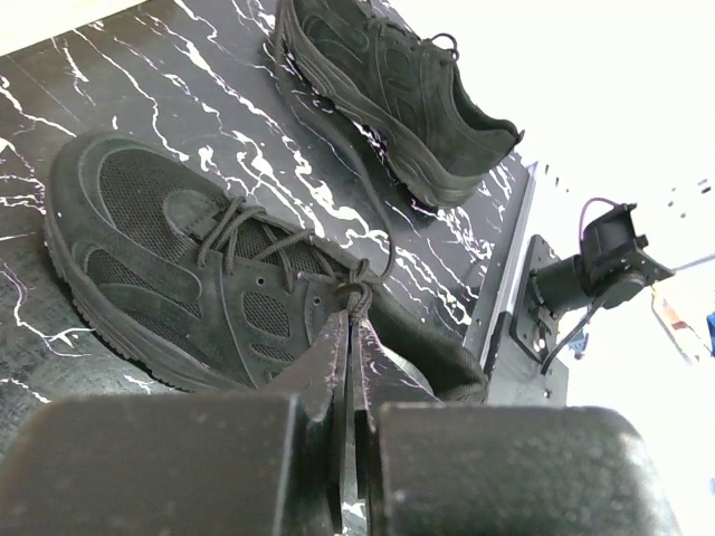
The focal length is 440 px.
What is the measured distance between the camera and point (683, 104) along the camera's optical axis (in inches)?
24.99

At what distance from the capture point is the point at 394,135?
45.1 cm

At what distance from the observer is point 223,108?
364 millimetres

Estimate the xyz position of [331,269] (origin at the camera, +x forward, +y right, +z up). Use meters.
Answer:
(0.227, -0.014, 0.001)

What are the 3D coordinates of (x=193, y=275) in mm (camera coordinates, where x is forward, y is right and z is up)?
(219, -83, -2)

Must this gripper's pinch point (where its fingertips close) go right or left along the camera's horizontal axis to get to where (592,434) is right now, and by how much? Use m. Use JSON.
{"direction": "right", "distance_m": 0.020}

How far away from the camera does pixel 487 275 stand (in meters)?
0.509

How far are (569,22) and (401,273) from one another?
47.8 cm

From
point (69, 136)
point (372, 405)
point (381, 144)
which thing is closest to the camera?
point (372, 405)

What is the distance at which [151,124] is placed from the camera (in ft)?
1.037

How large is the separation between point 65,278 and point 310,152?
237mm

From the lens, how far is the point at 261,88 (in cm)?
40.1

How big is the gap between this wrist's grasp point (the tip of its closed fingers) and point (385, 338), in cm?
13.9

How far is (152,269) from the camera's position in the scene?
0.218m

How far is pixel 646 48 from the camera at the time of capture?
602mm

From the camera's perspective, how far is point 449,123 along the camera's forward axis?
41.7 centimetres

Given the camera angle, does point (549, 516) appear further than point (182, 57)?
No

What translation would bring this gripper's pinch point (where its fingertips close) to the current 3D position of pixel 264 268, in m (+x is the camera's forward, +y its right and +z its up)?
(0.072, -0.046, 0.021)

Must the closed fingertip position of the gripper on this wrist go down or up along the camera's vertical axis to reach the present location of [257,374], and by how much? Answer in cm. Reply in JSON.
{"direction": "down", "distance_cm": 3.5}

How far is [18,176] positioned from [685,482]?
81.9 centimetres

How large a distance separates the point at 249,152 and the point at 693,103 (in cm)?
65.7

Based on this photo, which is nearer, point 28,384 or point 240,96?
point 28,384

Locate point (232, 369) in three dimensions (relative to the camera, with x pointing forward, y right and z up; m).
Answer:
(0.234, -0.068, -0.052)

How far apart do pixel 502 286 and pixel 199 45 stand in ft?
1.320

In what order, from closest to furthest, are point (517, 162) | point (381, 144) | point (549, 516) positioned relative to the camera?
point (549, 516), point (381, 144), point (517, 162)

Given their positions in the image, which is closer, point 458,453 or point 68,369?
point 458,453

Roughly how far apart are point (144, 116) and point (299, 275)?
0.196 metres
